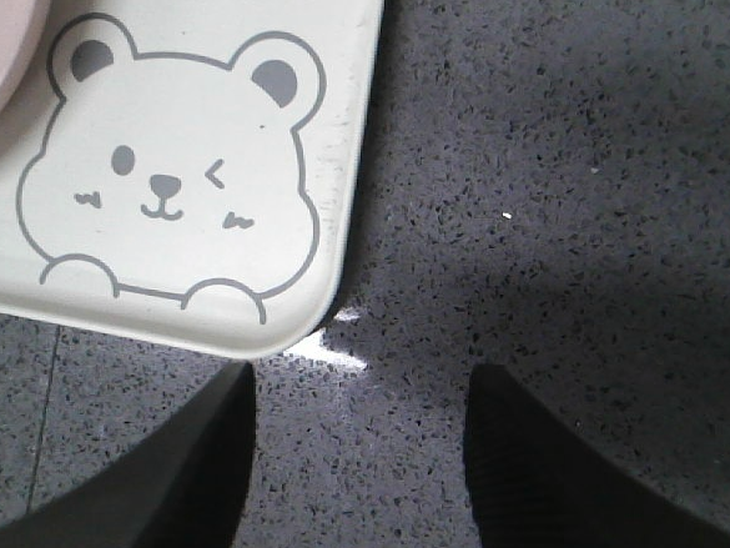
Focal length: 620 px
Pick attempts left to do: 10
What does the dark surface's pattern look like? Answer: It is grey with lots of small black speckles and a few light ones.
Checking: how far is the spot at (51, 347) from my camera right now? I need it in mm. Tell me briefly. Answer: Roughly 229 millimetres from the viewpoint.
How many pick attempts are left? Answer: 10 pick attempts
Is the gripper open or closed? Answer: It's open.
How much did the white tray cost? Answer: Can't tell from the photo.
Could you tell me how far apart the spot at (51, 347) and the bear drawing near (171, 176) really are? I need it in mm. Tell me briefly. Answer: Looks like 78 millimetres.
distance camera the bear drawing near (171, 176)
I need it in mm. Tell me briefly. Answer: Maybe 216 millimetres.
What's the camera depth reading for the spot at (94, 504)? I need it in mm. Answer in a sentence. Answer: That's 71 millimetres.
